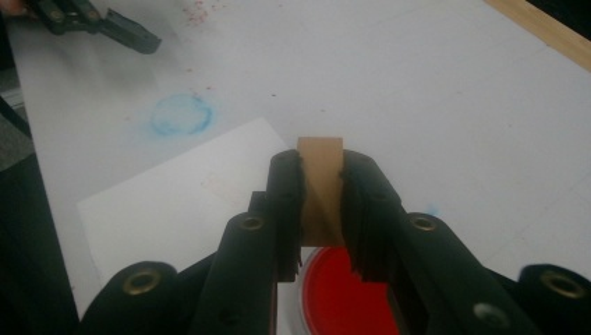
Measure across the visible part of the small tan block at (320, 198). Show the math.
True span ≈ 3.5 cm
Opposite edges: (320, 137), (321, 246)
Span in pixels = sqrt((321 - 320)^2 + (246 - 137)^2) = 109 px
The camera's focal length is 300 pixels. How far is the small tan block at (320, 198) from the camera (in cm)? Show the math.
Depth = focal length * true span / span in pixels = 300 * 3.5 / 109 = 9.6 cm
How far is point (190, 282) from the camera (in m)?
0.065
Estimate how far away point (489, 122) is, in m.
0.272
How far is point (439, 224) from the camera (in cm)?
7.2
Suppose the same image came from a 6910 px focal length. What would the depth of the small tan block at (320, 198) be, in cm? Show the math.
Depth = focal length * true span / span in pixels = 6910 * 3.5 / 109 = 221.9 cm
